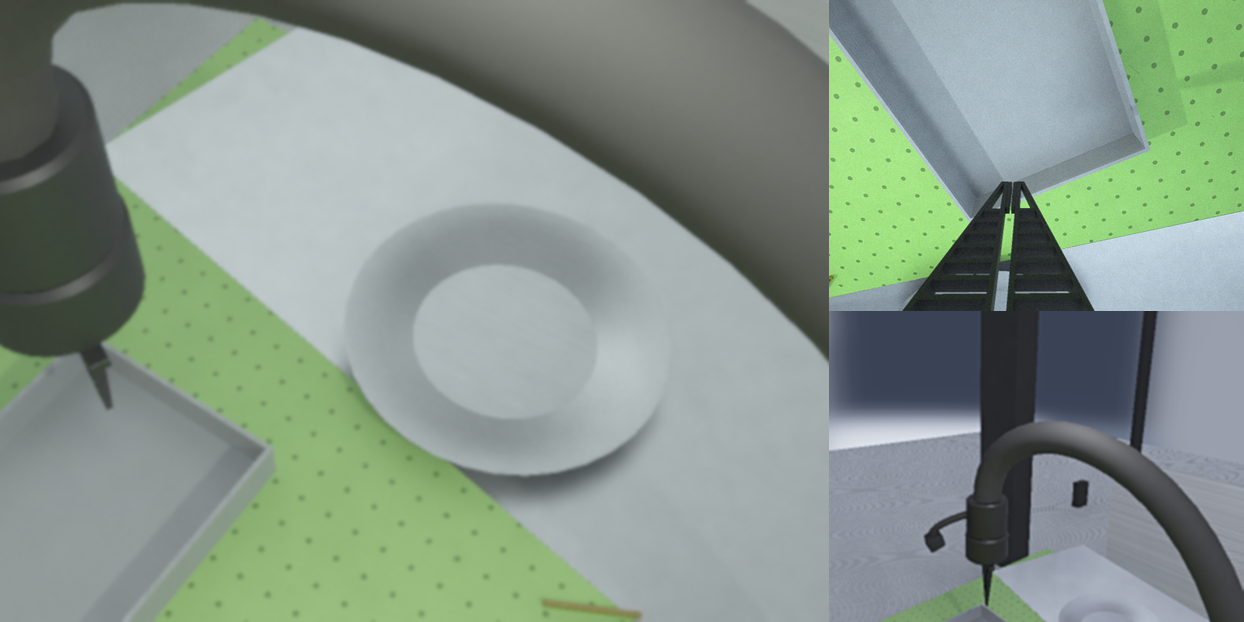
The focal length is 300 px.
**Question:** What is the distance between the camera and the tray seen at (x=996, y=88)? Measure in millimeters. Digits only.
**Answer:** 222

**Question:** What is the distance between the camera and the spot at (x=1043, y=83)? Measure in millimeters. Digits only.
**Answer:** 221

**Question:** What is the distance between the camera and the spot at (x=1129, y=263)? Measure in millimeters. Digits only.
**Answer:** 315

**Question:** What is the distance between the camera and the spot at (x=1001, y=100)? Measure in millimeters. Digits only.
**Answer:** 226

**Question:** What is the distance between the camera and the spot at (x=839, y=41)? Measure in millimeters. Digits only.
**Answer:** 177

